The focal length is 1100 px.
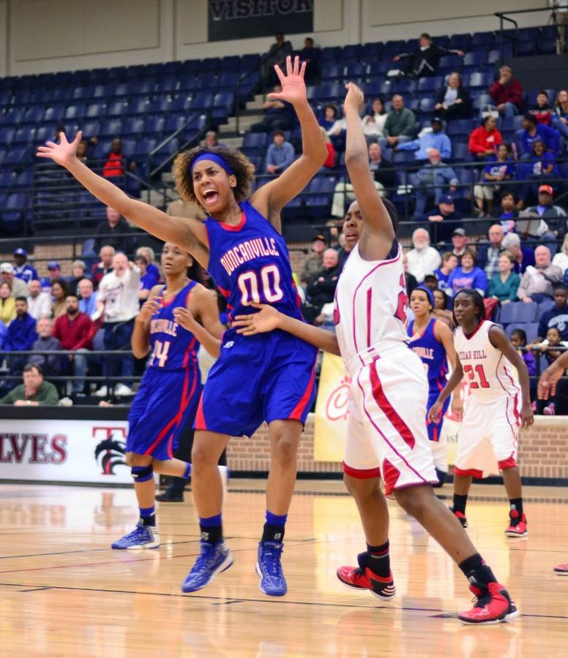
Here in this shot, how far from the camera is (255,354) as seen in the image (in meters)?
4.79

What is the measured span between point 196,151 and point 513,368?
25.7ft

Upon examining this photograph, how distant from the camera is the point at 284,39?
22.6m

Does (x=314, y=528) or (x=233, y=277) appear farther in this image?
(x=314, y=528)

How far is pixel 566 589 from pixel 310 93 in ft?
53.0

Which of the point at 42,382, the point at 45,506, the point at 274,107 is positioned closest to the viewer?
the point at 45,506

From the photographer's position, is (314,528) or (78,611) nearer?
(78,611)

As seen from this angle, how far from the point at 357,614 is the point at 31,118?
20423 millimetres

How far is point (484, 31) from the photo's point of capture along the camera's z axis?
69.4ft

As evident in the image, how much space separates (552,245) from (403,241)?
2.42 meters

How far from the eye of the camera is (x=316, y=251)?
1538 centimetres

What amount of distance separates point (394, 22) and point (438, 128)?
6174 mm

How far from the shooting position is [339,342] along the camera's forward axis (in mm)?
4617

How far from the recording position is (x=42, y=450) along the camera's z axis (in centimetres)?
1340

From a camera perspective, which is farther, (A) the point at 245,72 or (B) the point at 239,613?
(A) the point at 245,72

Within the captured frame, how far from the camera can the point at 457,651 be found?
11.9ft

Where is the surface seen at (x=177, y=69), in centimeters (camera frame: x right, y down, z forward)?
(-226, -551, 2339)

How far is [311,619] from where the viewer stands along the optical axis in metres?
4.27

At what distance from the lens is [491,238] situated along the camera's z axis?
46.0ft

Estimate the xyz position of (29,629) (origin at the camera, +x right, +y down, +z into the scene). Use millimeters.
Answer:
(-917, 1086, 3971)

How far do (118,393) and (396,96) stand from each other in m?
6.81

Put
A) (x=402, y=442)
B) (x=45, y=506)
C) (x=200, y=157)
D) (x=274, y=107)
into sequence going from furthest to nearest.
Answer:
(x=274, y=107) → (x=45, y=506) → (x=200, y=157) → (x=402, y=442)

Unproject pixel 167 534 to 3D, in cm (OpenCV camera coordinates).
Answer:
(-82, 145, 777)
